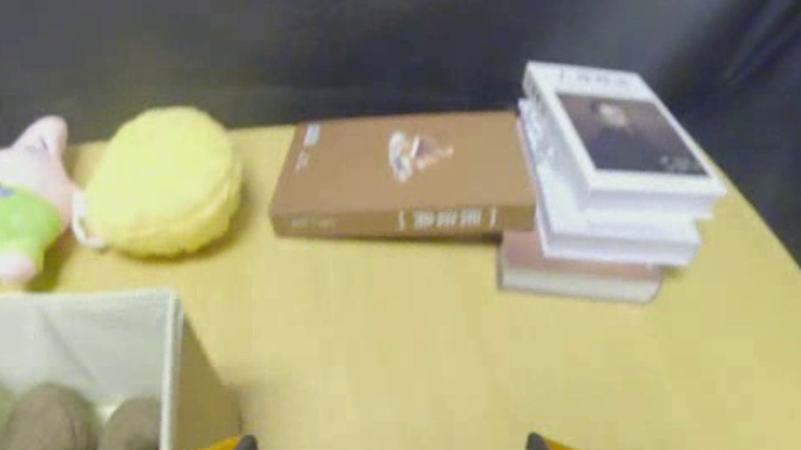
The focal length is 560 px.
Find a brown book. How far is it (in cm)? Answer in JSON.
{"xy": [389, 177], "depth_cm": 56.9}
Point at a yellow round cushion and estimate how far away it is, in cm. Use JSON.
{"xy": [163, 194], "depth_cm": 48.1}
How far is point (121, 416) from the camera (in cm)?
34.3
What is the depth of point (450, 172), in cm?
56.7
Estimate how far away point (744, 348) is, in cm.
50.0
